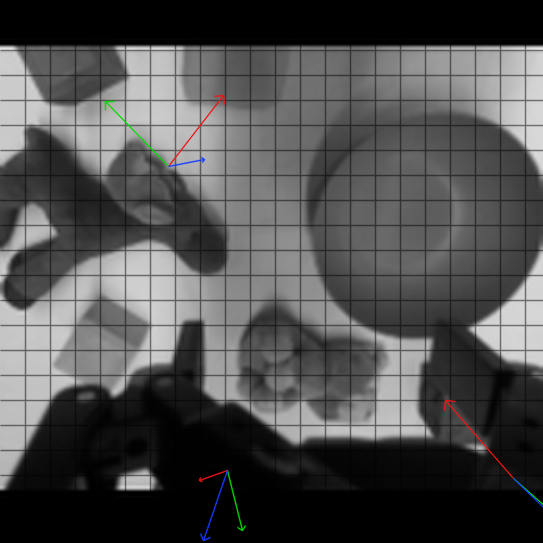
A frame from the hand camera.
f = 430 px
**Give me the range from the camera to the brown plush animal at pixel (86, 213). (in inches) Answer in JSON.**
{"result_in": 13}

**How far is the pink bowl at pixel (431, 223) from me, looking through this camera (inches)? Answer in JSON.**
{"result_in": 15}

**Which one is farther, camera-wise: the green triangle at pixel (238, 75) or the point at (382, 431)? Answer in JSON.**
{"result": "point at (382, 431)"}

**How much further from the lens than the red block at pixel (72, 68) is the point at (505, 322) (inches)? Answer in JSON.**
{"result_in": 5}

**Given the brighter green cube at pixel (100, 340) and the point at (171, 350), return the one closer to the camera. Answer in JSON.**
{"result": "brighter green cube at pixel (100, 340)"}

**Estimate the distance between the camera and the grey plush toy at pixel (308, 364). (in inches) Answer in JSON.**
{"result_in": 15}

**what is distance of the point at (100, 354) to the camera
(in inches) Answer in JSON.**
{"result_in": 14}

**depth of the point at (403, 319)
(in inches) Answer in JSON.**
{"result_in": 15}

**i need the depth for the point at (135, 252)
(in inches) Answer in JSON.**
{"result_in": 15}

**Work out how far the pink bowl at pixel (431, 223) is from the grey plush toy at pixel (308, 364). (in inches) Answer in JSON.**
{"result_in": 7}

